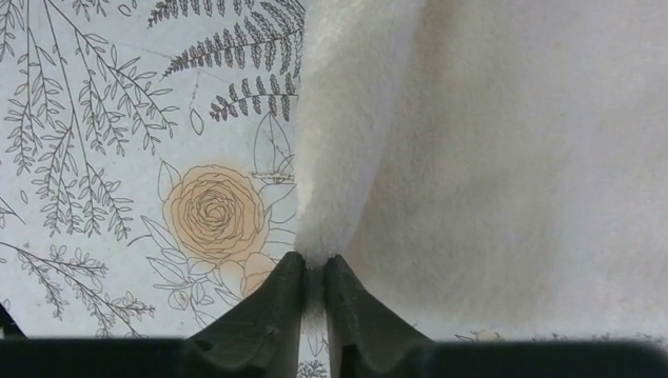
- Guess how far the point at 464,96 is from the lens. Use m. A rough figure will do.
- about 0.15 m
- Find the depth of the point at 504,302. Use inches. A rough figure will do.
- about 6 in
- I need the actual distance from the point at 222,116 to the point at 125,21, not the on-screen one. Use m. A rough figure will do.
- about 0.05 m
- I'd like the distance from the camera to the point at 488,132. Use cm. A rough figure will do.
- about 15 cm
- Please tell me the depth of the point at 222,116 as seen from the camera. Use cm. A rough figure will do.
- about 17 cm
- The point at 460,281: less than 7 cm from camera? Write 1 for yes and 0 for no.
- 0
